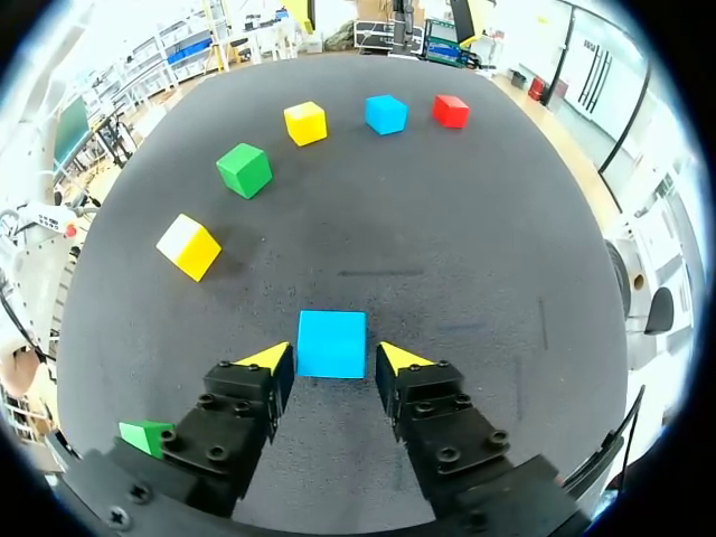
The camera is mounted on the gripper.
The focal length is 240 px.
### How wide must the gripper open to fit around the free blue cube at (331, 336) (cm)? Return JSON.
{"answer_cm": 3}

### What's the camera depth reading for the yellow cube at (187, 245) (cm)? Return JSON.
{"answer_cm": 12}

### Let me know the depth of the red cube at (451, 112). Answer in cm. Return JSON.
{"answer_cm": 20}

